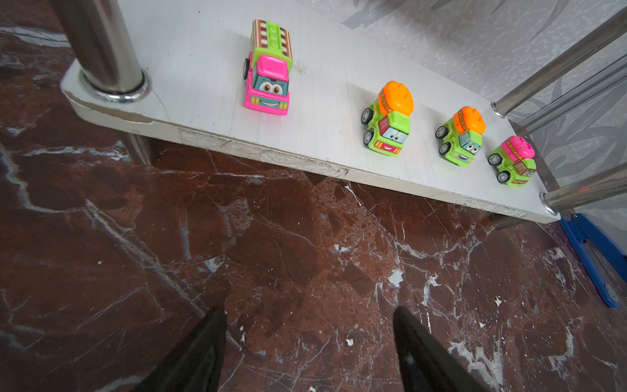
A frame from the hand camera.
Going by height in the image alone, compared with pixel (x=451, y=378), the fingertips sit higher.
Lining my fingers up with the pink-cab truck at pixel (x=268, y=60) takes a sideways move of 25 millimetres to the left.
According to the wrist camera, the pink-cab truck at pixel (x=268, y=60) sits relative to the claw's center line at 96 millimetres up.
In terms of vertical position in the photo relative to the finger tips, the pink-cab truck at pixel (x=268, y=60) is further up.
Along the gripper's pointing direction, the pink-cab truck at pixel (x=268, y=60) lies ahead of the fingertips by 95 millimetres.
